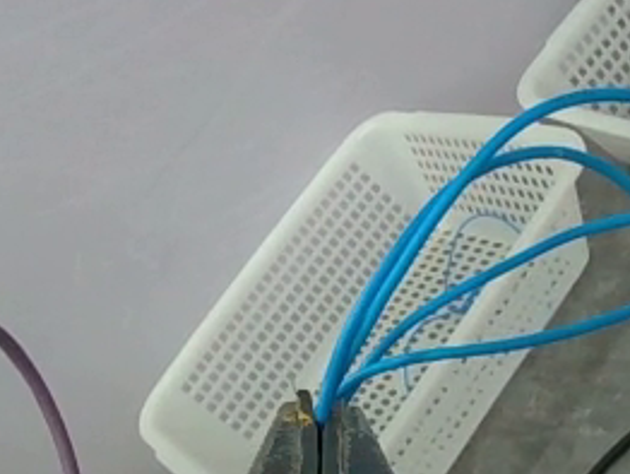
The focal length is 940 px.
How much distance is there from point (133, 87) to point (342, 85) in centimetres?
18.9

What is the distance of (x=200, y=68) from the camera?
0.78 m

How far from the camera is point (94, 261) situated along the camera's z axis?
776 mm

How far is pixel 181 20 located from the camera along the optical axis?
2.492 feet

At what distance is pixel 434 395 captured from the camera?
59.7 cm

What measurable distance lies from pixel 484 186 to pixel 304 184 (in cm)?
16.9

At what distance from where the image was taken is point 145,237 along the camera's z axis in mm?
791

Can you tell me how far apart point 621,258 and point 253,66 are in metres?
0.34

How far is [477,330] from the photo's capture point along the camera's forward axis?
23.90 inches

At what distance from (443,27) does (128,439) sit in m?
0.47

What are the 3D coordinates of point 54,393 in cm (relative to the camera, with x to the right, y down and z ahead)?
(-21.5, 13.0, 77.5)

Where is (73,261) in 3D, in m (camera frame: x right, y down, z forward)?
(-0.196, 0.020, 0.768)

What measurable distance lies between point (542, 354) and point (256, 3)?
365 mm

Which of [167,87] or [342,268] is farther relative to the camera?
[342,268]

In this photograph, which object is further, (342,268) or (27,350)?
(342,268)

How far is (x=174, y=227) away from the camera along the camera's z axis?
2.627 ft

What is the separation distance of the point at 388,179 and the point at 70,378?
1.063 ft

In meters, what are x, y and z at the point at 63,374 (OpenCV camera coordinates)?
(-0.210, 0.115, 0.787)

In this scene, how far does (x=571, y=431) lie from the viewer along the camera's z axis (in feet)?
2.04

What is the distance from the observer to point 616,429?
1.969 ft
